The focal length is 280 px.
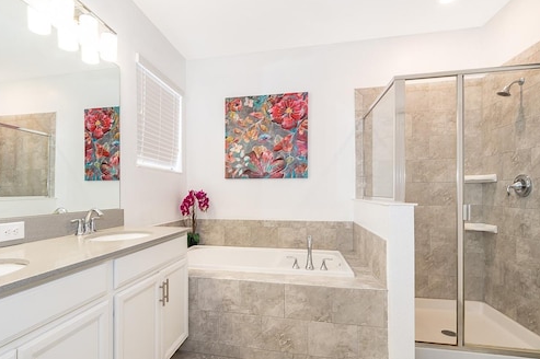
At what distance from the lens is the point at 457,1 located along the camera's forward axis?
241 centimetres

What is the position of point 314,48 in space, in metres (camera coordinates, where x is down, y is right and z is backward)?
(-1.31, 0.43, -2.94)

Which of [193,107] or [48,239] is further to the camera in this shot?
[193,107]

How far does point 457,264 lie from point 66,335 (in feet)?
7.74

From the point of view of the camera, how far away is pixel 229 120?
9.82 ft

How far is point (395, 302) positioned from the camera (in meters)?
1.79

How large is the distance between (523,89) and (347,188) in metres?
1.42

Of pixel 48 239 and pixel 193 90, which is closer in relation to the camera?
pixel 48 239

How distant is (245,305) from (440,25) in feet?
9.50

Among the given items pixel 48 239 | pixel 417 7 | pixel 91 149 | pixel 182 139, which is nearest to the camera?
pixel 48 239

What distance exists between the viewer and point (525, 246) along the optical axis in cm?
227

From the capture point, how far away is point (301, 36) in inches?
108

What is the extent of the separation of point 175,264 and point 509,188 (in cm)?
253

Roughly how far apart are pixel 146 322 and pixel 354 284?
1.30 meters

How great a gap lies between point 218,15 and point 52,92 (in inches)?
58.4

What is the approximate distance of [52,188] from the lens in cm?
140

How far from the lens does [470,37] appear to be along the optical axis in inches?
111

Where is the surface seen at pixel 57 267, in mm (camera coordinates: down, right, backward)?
(288, -696, -840)

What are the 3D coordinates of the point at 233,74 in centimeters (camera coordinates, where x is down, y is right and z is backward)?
(-112, -41, -303)

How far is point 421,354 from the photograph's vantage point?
1.97 m

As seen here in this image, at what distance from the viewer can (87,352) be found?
0.97m

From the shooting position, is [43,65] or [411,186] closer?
[43,65]

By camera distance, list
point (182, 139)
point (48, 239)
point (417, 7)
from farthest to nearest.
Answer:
point (182, 139), point (417, 7), point (48, 239)
